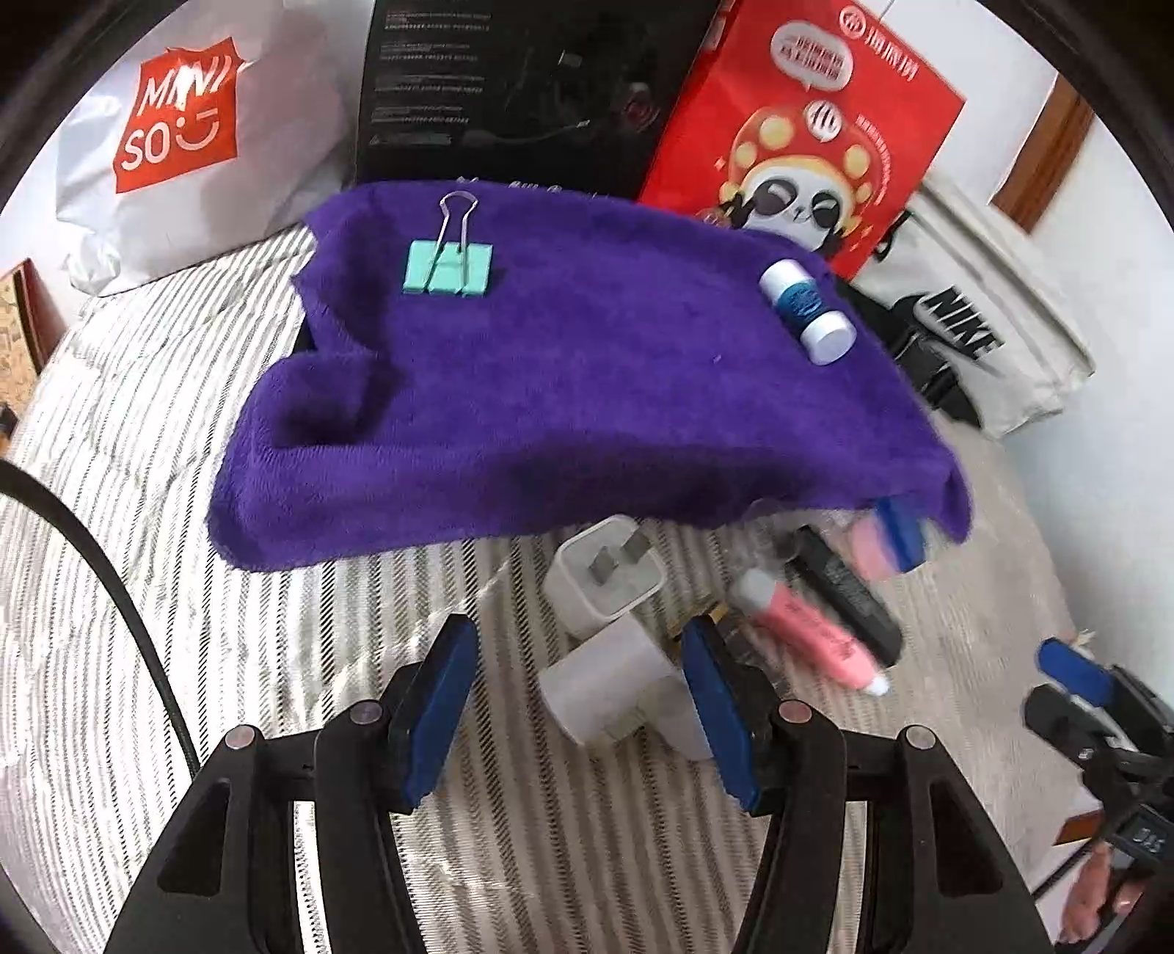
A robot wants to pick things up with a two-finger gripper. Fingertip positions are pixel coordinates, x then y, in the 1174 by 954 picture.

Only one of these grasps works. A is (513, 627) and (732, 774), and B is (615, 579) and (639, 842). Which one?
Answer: A

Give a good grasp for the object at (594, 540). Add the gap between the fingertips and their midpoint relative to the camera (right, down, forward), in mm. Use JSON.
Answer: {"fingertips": [[460, 718], [704, 610]], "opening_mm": 86, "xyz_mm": [5, 46, 129]}

